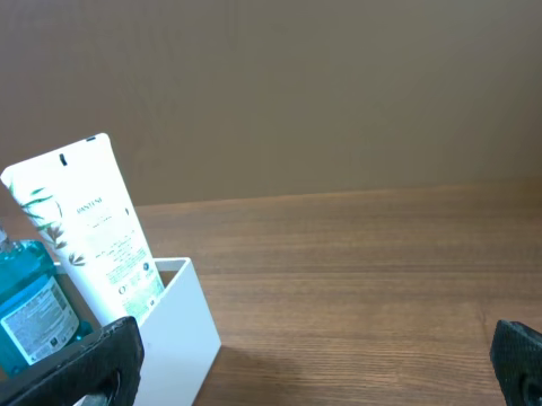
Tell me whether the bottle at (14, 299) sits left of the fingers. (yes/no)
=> Yes.
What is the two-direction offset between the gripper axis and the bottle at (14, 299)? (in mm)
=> 244 mm to the left / 115 mm down.
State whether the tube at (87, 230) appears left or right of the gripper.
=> Left.
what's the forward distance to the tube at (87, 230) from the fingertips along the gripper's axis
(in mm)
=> 143 mm.
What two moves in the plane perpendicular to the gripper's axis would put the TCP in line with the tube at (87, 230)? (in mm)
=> 163 mm to the left / 49 mm down.
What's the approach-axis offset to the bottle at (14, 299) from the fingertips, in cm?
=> 15.2 cm.
